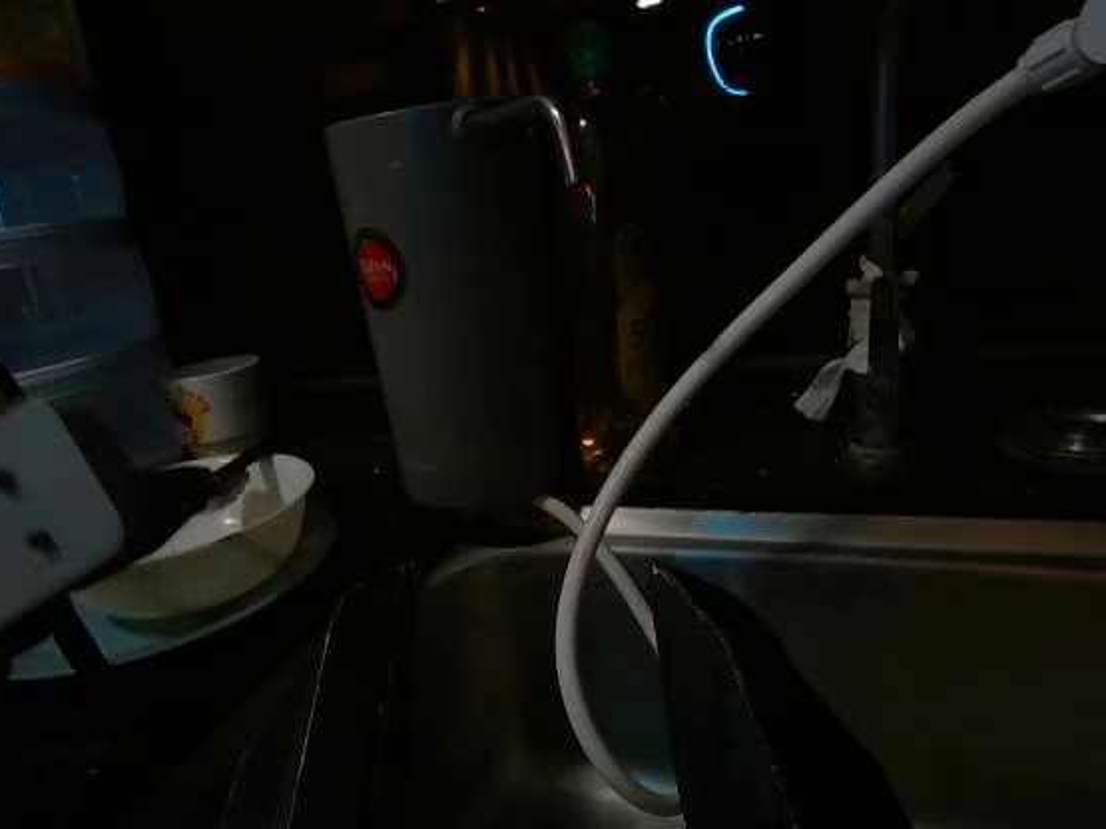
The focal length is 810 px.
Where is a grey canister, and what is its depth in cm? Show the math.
Position in the image: (443, 184)
Endpoints: (440, 105), (527, 500)
Span in the image = √((527 − 440)² + (500 − 105)²) = 404 px
Actual span ≈ 23.9 cm
Depth = focal length × actual span ÷ span in the image = 810 × 23.9 ÷ 404 = 47.9 cm
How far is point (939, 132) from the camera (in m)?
0.317
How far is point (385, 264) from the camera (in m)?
0.467
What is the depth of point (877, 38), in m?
0.403
